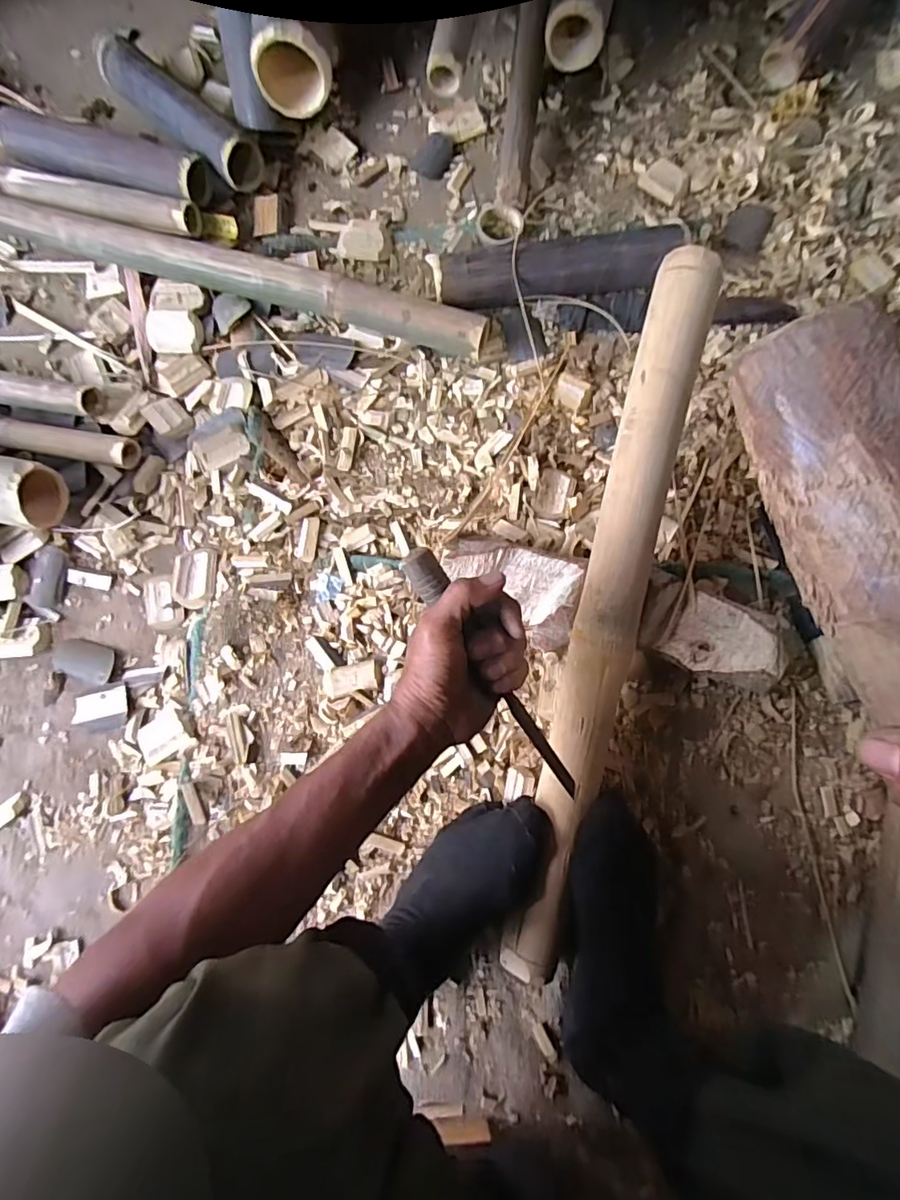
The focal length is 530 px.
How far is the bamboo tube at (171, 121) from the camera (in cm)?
65.4
